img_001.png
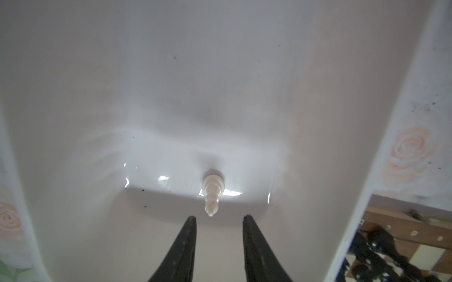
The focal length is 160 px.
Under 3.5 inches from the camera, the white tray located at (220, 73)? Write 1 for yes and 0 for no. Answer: 0
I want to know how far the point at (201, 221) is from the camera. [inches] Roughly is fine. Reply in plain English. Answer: It's about 6 inches away.
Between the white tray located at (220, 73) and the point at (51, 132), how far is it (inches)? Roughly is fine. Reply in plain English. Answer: 4 inches or so.
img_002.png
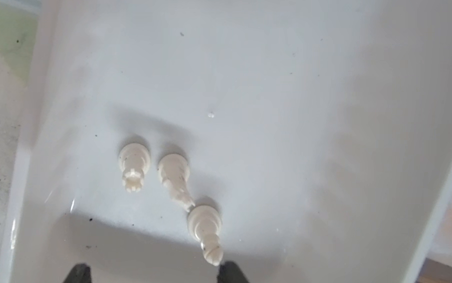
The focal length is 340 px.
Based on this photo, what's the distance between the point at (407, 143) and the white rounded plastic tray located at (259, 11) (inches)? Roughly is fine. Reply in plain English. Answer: They're about 3 inches apart.
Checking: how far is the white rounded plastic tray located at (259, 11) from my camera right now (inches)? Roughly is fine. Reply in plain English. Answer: 7 inches.
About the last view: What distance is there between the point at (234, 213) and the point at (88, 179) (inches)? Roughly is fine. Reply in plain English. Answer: That's roughly 3 inches.
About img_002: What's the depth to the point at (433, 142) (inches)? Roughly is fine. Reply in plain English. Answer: Estimated at 6 inches.
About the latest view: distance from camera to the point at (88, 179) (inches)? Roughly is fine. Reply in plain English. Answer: Roughly 7 inches from the viewpoint.
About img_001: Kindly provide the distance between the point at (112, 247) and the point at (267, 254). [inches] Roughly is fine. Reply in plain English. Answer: They're about 5 inches apart.
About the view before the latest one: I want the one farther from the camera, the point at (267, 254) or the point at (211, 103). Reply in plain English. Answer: Looks like the point at (211, 103).
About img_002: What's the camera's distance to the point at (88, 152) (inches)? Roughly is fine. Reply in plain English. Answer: It's 7 inches away.
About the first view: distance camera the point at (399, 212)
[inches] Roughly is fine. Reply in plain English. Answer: Looks like 6 inches.
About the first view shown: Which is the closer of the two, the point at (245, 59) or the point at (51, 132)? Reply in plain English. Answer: It looks like the point at (51, 132) is nearer.
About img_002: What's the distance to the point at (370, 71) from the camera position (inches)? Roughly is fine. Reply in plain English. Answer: Approximately 8 inches.
